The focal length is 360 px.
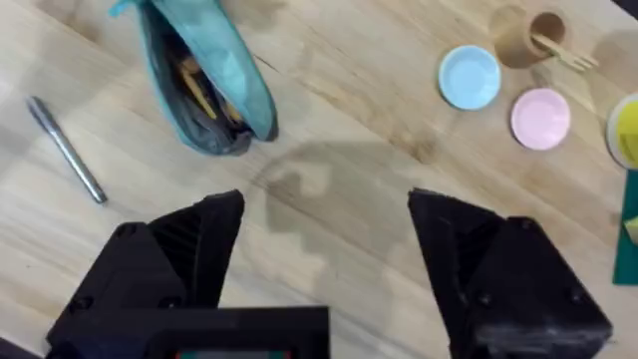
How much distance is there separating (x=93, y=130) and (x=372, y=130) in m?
0.334

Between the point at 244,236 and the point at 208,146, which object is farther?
the point at 244,236

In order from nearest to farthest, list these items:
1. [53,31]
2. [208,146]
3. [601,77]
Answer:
[208,146] → [53,31] → [601,77]

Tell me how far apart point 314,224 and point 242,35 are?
24.7cm

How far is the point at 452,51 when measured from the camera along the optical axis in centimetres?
44.8

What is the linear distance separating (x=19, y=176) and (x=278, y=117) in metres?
0.310

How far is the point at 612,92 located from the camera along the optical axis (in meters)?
0.483

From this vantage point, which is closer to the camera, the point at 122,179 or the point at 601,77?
the point at 122,179

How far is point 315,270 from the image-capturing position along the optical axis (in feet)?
1.525

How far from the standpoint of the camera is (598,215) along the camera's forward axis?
0.494 meters

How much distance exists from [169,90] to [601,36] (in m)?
0.542

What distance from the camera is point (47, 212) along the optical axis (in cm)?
43.1

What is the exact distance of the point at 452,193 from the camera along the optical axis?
47.4cm

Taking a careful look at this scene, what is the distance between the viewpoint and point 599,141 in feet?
1.596

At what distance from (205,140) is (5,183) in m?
0.255

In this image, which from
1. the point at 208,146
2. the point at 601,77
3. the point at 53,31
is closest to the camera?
the point at 208,146

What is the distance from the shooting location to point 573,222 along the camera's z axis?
49.1cm

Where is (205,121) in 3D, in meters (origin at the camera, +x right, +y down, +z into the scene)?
(-0.130, -0.059, 0.402)

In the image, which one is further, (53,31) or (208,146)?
(53,31)

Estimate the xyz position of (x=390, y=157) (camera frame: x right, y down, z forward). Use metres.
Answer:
(0.085, -0.022, 0.463)

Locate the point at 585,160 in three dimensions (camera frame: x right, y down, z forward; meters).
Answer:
(0.350, -0.019, 0.487)

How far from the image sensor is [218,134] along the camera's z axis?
1.312 feet

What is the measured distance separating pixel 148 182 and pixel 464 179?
1.297 feet
